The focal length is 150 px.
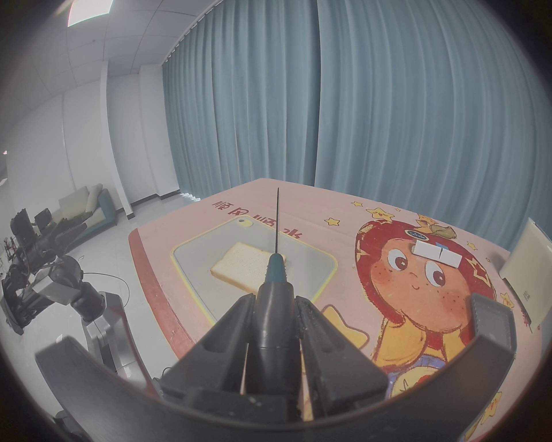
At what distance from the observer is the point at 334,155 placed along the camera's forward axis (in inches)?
35.71

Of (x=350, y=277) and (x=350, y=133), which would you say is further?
(x=350, y=133)

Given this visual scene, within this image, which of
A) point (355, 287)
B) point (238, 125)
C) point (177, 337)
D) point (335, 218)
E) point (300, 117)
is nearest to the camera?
point (177, 337)

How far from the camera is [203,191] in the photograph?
2.212 meters

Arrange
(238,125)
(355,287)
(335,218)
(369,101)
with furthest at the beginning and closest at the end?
(238,125) > (369,101) > (335,218) > (355,287)

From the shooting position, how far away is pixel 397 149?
66.0 centimetres

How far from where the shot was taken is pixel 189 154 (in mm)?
2063

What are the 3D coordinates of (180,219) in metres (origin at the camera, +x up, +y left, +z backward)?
(0.003, 0.261, -0.372)

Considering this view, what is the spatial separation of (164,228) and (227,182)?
1.506 metres

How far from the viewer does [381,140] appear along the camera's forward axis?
69.4cm

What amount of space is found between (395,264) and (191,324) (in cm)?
32.3

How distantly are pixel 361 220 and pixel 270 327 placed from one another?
1.201 feet

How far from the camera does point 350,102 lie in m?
0.688

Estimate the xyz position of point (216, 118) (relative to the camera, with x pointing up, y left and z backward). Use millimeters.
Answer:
(1133, 652, -1402)

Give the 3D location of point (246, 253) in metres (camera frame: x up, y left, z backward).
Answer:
(-0.052, 0.046, -0.237)

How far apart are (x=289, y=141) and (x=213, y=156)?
1114 mm

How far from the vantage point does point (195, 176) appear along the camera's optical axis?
7.165ft

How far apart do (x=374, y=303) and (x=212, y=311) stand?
21.0 cm

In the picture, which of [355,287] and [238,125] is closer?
[355,287]

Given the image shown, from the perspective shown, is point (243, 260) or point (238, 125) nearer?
point (243, 260)

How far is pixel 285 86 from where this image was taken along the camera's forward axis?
2.741 feet

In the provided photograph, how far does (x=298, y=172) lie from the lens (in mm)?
1117

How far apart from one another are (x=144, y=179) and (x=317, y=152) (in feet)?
10.938
